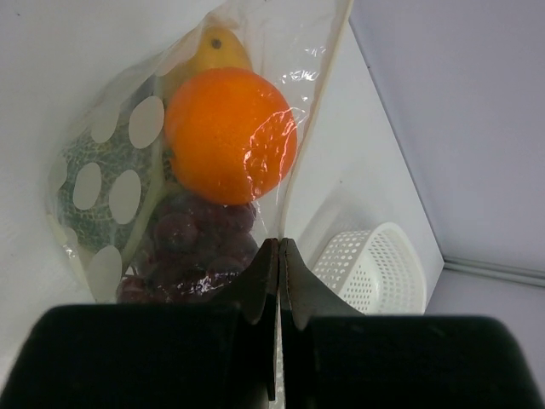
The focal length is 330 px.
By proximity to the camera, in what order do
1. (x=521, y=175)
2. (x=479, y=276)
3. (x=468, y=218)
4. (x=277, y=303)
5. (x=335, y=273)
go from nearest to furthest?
(x=277, y=303), (x=335, y=273), (x=521, y=175), (x=468, y=218), (x=479, y=276)

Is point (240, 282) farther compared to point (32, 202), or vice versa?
point (32, 202)

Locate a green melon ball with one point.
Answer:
(94, 187)

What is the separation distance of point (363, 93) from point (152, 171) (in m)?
0.483

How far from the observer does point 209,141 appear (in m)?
0.149

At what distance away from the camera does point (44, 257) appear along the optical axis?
10.79 inches

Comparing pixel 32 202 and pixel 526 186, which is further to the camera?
pixel 526 186

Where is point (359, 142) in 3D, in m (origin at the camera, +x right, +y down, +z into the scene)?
(0.141, -0.106, 0.567)

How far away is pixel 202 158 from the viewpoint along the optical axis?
0.151 m

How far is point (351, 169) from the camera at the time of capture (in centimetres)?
55.3

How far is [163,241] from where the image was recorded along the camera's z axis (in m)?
0.158

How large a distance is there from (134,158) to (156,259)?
5.6cm

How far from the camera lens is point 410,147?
67.3 centimetres

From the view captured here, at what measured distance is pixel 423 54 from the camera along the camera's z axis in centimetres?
52.4

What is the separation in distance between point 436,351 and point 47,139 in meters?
0.322

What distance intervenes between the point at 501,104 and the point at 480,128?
0.054 metres

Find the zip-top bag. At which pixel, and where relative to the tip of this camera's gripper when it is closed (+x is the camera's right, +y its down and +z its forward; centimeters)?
(196,170), offset (-3.8, -3.5, 0.4)

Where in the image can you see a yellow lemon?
(213, 53)

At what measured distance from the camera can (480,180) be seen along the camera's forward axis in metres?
0.636

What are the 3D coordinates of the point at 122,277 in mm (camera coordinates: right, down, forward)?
(-80, 37, 171)
